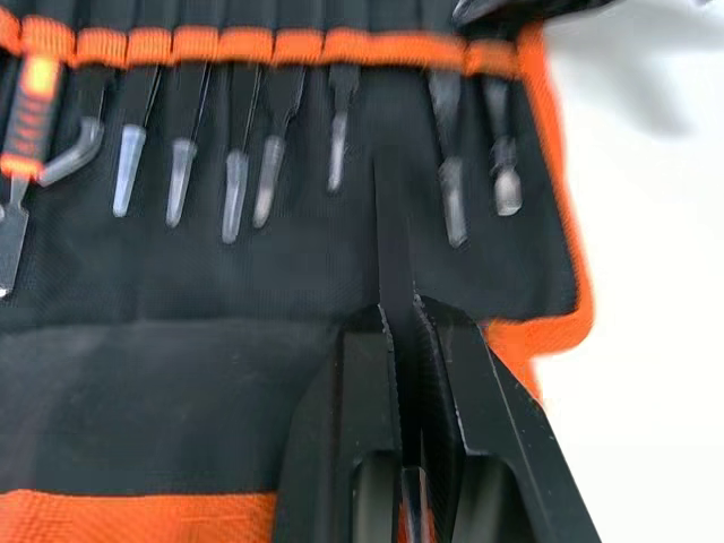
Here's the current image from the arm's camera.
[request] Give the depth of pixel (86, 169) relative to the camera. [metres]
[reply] roughly 0.118 m
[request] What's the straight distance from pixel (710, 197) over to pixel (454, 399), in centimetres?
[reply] roughly 11.7 cm
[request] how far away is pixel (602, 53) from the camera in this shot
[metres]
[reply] roughly 0.142 m
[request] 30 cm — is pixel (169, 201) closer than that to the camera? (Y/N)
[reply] Y
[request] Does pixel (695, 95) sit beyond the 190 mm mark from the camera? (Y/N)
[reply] N
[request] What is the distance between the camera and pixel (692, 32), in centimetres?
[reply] roughly 15.0 cm
